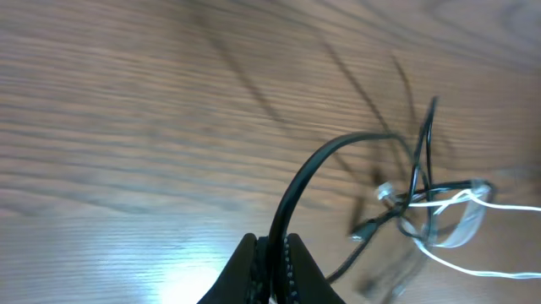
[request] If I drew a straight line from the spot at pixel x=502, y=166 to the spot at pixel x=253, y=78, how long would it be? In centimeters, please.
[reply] Straight-line distance, the spot at pixel x=502, y=166 to the spot at pixel x=253, y=78: 38.4 cm.
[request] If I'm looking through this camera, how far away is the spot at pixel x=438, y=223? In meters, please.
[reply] The spot at pixel x=438, y=223 has a depth from the camera of 0.360 m.
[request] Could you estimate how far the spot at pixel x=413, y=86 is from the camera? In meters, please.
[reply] The depth of the spot at pixel x=413, y=86 is 0.332 m.
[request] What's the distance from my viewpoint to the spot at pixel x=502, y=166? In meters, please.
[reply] The range from the camera to the spot at pixel x=502, y=166 is 0.393 m.
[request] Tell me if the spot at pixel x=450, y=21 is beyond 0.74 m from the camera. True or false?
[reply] false
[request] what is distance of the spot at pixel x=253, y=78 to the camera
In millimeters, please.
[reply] The z-distance from the camera to the spot at pixel x=253, y=78 is 269 mm.
